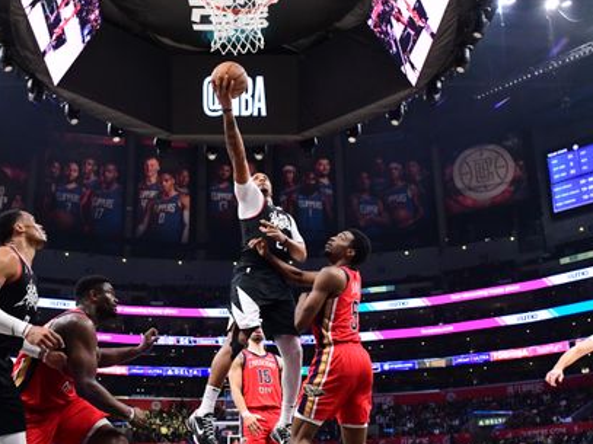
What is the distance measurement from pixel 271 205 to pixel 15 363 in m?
2.35

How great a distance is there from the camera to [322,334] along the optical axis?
5395 mm

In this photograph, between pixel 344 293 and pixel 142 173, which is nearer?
pixel 344 293

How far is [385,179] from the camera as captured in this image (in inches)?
1794

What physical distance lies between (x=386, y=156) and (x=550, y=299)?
13.1 m

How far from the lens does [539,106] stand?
1653 inches

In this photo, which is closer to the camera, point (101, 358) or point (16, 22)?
point (101, 358)

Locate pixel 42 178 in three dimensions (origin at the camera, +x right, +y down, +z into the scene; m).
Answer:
(-15.50, -2.66, 41.99)

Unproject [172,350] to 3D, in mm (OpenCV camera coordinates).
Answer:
(-7773, 8039, 42850)

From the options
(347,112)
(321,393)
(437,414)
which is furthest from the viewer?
(437,414)

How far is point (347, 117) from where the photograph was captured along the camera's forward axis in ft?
29.0

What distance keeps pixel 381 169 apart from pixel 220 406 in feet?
63.5

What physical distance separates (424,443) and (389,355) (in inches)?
300

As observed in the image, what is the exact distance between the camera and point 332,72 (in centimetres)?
901

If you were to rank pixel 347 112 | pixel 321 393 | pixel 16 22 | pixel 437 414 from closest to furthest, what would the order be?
pixel 321 393
pixel 16 22
pixel 347 112
pixel 437 414

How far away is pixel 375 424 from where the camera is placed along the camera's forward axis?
1599 inches

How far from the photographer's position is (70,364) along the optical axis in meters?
4.50

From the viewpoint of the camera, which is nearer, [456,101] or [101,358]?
[101,358]

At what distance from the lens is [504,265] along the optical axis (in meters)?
43.7

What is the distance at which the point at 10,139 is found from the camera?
40875 mm

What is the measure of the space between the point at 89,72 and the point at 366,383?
5.14 m

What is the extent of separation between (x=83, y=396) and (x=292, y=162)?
40325 millimetres

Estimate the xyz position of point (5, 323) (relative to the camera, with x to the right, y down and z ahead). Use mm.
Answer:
(-1693, 590, 3912)
